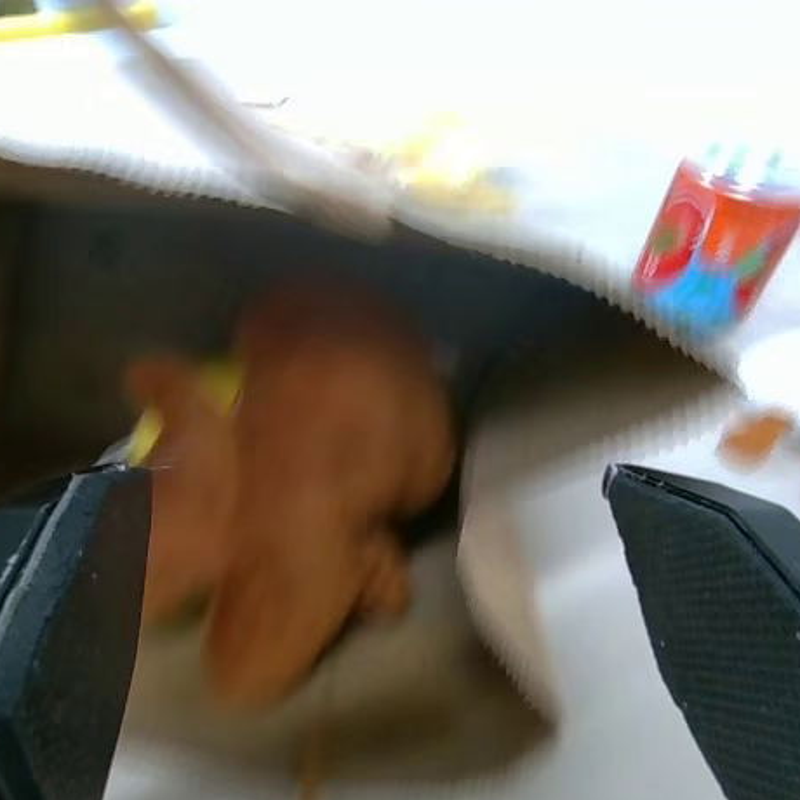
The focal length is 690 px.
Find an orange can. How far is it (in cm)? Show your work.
Location: (734, 209)
Edges: (664, 200), (774, 267)
Size in pixels = √((774 − 664)² + (267 − 200)²) = 129 px
Real size ≈ 6.4 cm
Depth = focal length × real size / size in pixels = 690 × 6.4 / 129 = 34.2 cm
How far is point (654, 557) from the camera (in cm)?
8.9
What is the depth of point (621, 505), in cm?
9.9
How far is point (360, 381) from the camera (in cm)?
16.9
